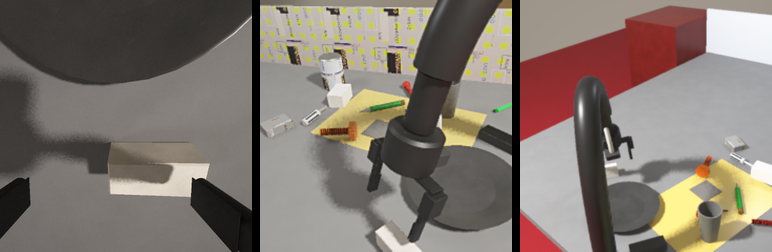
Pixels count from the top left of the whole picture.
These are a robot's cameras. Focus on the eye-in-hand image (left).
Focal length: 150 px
What's the camera's distance to the surface at 54,23? Give it in meters. 0.106
So is the block at 154,168 further from the camera than 0.2 meters, would you say? No.
Find the distance between the surface at 84,29 and the camera. Give it in meters. 0.110
How far does the surface at 215,108 lie from the point of view of this shot? Give it in meters. 0.142
I want to know how far the surface at 215,108 is from the surface at 146,174. Give it in meters. 0.085
How much larger is the depth of the surface at 108,220 than that of the surface at 146,174? Give it in meters. 0.071
Which would the camera see as farther away: the surface at 3,80 or the surface at 180,205? surface at 180,205
What's the distance between the surface at 3,80 and the block at 154,168? Give it in meters. 0.157
